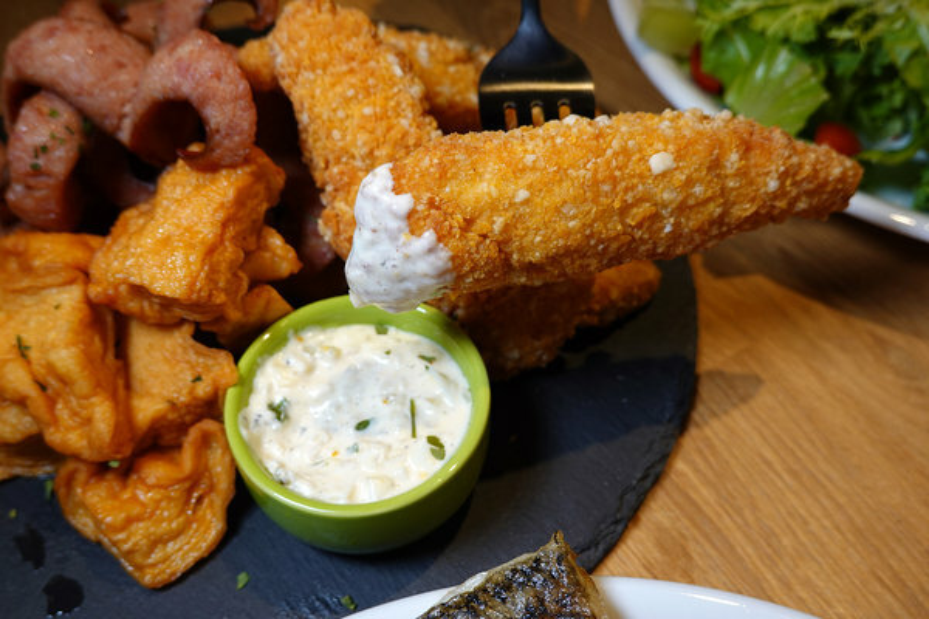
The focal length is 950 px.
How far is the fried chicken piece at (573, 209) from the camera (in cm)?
23.0
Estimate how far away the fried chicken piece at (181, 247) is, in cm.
28.2
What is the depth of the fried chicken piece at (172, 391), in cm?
28.6
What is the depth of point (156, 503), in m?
0.26
